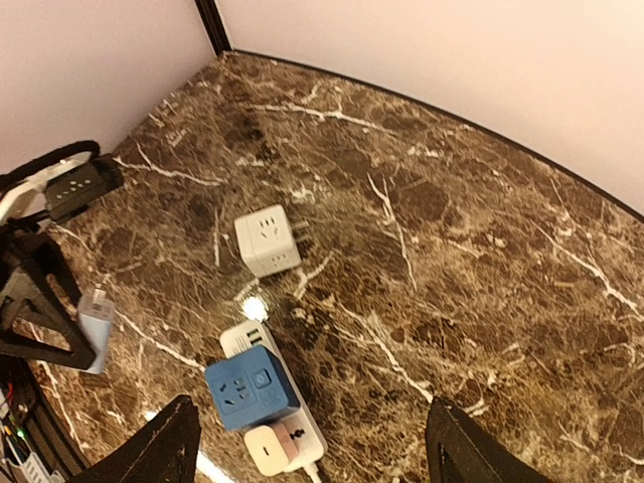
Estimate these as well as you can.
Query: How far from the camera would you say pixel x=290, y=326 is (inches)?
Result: Its depth is about 14.7 in.
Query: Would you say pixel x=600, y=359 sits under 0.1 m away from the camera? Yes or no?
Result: no
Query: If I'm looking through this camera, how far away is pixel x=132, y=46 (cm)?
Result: Around 54.0 cm.
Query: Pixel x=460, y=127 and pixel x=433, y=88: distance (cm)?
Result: Roughly 8.4 cm.
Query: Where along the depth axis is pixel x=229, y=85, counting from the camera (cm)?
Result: The camera is 60.5 cm from pixel x=229, y=85.
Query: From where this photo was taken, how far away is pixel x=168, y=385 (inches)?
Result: Roughly 14.0 in.
